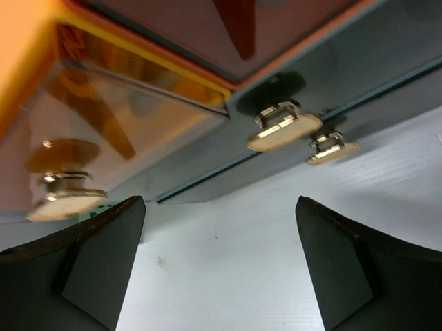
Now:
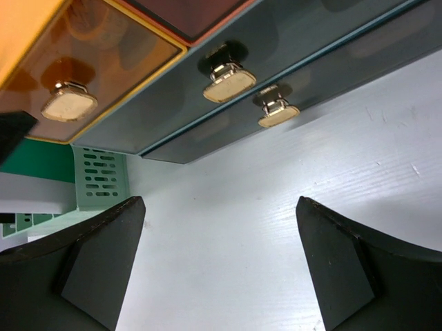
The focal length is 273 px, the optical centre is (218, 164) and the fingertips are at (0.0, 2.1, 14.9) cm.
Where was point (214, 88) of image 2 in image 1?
[264, 138]
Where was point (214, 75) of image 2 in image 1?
[260, 118]
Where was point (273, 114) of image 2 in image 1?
[326, 155]
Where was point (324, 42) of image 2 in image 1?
[399, 71]
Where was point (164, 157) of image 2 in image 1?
[183, 200]
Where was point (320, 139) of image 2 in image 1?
[377, 174]
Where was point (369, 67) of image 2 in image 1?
out of view
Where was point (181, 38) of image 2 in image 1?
[224, 79]
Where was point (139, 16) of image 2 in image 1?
[170, 60]
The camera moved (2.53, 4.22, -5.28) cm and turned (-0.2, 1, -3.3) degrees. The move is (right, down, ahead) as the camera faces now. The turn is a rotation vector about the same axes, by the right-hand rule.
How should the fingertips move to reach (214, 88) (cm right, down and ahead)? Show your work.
Match in image 1: (264, 138)
Lens distortion: small
With the camera's turn undone = (264, 138) rotated by (0.2, -1, 3.3) degrees = (261, 140)
Shift in y = 140 - 88 = 52 px
Pixels from centre = 140 - 164 = -24 px
Depth = (focal length * move down - pixels from centre * move ahead) / shift = (273 * 4.22 - (-24) * (-5.28)) / 52 = (1152.06 - 126.72) / 52 = 1025.34 / 52 = 19.7 cm
Right of the camera = (x - centre x) * depth / focal length = (214 - 218) * 19.7 / 273 = -0.3 cm
Down from the camera = (y - centre y) * depth / focal length = (88 - 164) * 19.7 / 273 = -5.5 cm
Offset = (right, down, depth) - fingertips = (-0.3, -5.5, 19.7) - (0.0, 2.1, 14.9) = (-0.3, -7.6, 4.8) cm
Between the fingers? no
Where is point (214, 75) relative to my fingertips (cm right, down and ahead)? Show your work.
Match in image 1: (260, 118)
Lens distortion: small
With the camera's turn undone = (260, 118) rotated by (0.2, -1, 3.3) degrees = (258, 119)
Shift in x = 258 - 214 = 44 px
Pixels from centre = 258 - 218 = 40 px
Depth = (focal length * move right - pixels from centre * move ahead) / shift = (273 * 2.53 - 40 * (-5.28)) / 44 = (690.69 - (-211.2)) / 44 = 901.89 / 44 = 20.5 cm
Right of the camera = (x - centre x) * depth / focal length = (214 - 218) * 20.5 / 273 = -0.3 cm
Down from the camera = (y - centre y) * depth / focal length = (75 - 164) * 20.5 / 273 = -6.7 cm
Offset = (right, down, depth) - fingertips = (-0.3, -6.7, 20.5) - (0.0, 2.1, 14.9) = (-0.3, -8.8, 5.6) cm
Between the fingers? no
